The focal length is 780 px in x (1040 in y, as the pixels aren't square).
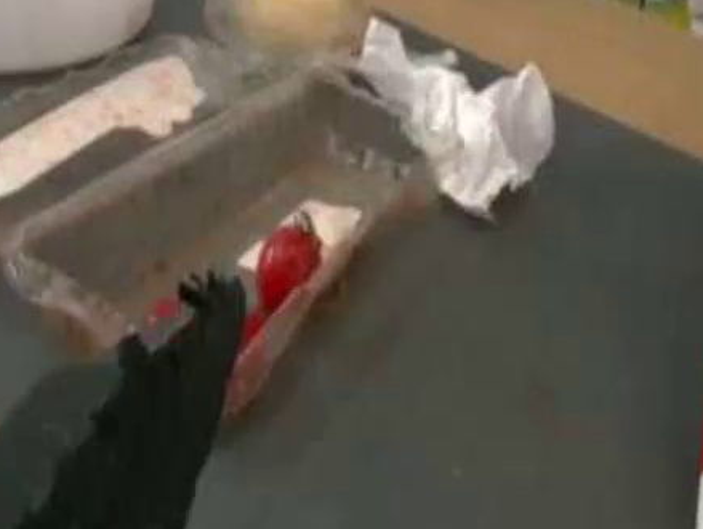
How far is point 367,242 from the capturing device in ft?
1.22

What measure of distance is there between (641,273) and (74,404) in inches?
14.08

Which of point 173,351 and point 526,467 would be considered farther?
point 526,467

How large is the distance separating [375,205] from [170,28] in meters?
0.24

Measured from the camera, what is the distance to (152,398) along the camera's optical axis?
0.11 m

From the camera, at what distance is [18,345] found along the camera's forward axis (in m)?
0.32

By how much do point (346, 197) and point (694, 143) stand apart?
27.6 cm

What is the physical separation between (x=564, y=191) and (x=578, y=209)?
0.01m

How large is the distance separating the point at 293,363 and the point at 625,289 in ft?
0.59

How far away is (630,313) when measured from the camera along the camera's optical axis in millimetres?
379

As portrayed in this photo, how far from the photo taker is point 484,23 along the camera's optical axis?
656mm

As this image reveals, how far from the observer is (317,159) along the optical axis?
1.447 feet

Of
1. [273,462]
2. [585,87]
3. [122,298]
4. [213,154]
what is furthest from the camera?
[585,87]

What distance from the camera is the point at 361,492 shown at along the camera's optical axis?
284mm

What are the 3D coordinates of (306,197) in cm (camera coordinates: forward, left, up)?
(41.2, 2.1, 2.5)

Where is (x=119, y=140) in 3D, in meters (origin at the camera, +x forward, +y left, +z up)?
(0.410, 0.110, 0.045)

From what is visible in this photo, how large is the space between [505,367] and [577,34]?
39.8 cm

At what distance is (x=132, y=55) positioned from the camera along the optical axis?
48.1 centimetres

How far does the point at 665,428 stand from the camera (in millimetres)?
323

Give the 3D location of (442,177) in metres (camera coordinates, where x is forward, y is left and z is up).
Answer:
(0.422, -0.050, 0.035)

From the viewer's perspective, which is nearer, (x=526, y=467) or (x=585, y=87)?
(x=526, y=467)

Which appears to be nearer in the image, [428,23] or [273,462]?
[273,462]

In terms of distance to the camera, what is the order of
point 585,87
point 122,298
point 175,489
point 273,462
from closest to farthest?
point 175,489 → point 273,462 → point 122,298 → point 585,87
